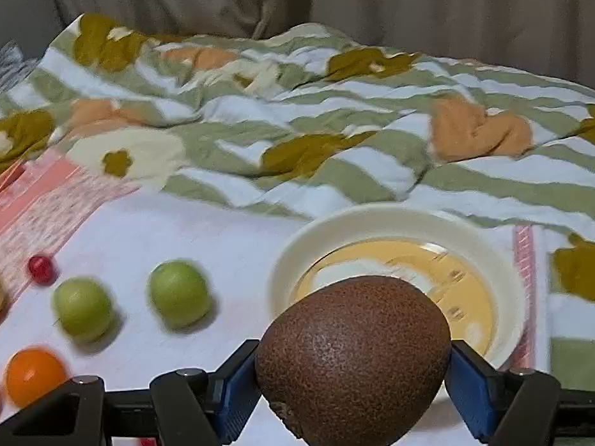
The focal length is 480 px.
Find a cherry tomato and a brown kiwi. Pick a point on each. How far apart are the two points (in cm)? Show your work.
Cherry tomato: pixel (40, 268), depth ≈ 39.5 cm
Brown kiwi: pixel (353, 364), depth ≈ 11.4 cm
Offset in the image plane ≈ 30.3 cm
Depth offset = 39.5 − 11.4 = 28.1 cm
Total distance = √(offset in the image plane² + depth offset²) = √(30.3² + 28.1²) = 41.3 cm
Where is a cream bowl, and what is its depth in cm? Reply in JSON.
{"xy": [505, 284], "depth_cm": 36.7}
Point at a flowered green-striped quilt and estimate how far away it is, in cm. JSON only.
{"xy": [346, 131], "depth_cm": 94.7}
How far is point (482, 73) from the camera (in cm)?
118.5
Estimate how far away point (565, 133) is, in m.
0.931
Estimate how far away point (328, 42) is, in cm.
128.4
